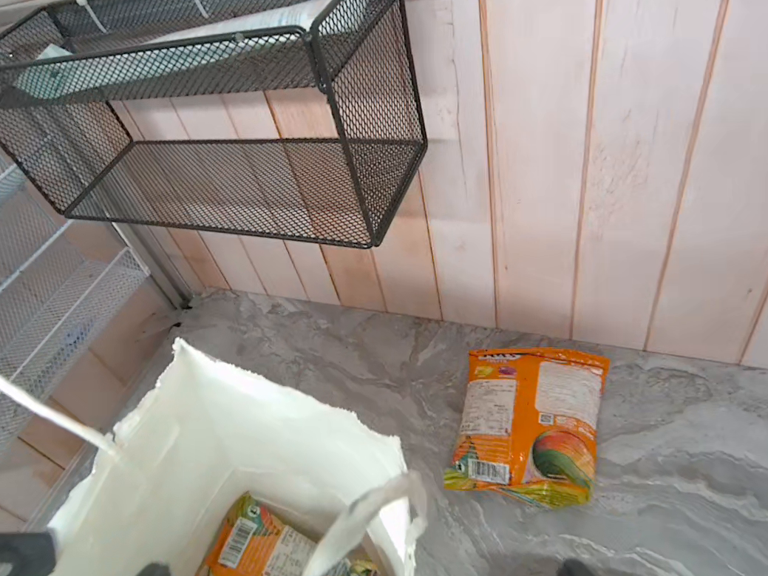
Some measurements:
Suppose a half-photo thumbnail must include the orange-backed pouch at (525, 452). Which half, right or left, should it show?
Right.

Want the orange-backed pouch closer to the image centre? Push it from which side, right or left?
Right.

